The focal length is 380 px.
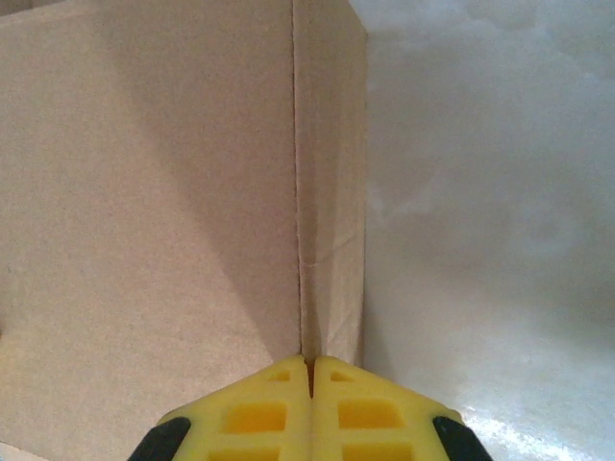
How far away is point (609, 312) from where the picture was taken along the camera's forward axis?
86mm

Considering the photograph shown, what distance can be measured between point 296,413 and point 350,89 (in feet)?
0.282

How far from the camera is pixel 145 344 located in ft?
0.406

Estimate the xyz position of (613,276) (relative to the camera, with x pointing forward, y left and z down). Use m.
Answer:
(0.084, -0.069, 0.009)

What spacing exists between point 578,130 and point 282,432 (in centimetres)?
8.9

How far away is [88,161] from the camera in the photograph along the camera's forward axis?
119mm

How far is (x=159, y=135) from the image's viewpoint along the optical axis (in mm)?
106

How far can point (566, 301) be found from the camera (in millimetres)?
91

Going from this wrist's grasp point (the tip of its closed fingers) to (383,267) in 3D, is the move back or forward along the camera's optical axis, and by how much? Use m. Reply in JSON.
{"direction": "forward", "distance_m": 0.033}

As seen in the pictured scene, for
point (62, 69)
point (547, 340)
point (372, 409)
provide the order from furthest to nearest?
point (62, 69), point (547, 340), point (372, 409)

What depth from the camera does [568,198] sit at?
88mm

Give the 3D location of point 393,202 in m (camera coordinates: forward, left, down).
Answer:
(0.120, -0.027, -0.010)

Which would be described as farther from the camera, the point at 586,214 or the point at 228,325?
the point at 228,325

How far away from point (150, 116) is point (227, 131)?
1.05 inches

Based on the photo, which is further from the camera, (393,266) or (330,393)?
(393,266)

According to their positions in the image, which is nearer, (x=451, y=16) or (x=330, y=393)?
(x=330, y=393)

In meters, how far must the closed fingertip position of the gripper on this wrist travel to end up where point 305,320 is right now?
0.014

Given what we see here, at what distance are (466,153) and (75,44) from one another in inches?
4.70

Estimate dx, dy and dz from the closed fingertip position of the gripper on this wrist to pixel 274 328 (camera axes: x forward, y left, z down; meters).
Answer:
(0.007, 0.009, -0.010)

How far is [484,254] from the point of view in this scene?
0.103 metres

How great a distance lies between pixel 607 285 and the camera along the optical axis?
0.085 m

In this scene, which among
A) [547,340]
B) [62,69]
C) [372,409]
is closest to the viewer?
[372,409]

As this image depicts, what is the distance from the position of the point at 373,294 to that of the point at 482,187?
5.1cm

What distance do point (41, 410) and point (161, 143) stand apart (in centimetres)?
13.4

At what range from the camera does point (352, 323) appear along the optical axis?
4.77 inches

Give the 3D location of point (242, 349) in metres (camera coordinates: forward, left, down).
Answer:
(0.107, 0.018, 0.032)

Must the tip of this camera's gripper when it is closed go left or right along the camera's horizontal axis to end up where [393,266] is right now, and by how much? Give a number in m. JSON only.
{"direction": "right", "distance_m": 0.027}
